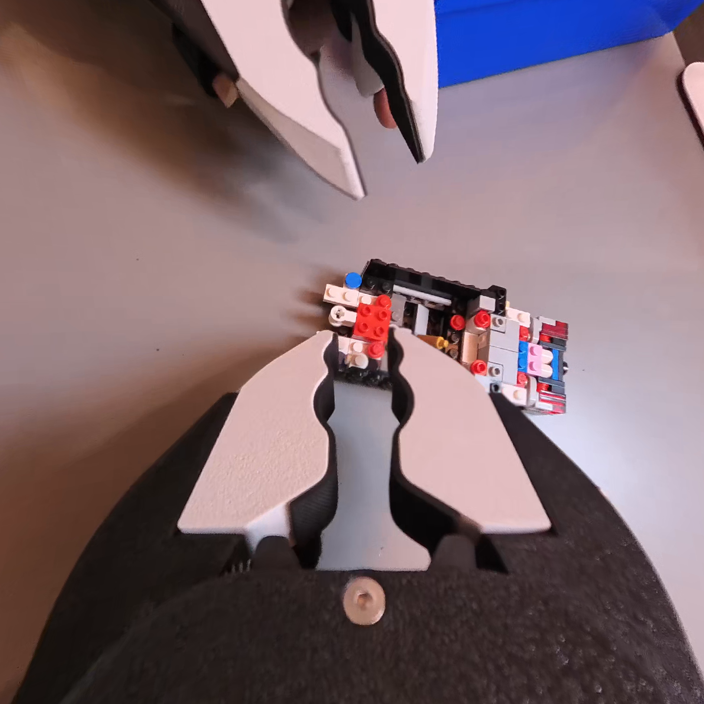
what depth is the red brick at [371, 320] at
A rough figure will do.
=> 16 cm
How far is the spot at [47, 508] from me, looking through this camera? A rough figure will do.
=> 14 cm
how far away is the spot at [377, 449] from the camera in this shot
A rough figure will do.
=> 17 cm
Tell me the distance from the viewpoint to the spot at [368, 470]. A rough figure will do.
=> 16 cm
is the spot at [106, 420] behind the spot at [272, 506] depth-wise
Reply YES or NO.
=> YES
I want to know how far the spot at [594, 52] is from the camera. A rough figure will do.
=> 27 cm
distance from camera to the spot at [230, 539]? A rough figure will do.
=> 6 cm
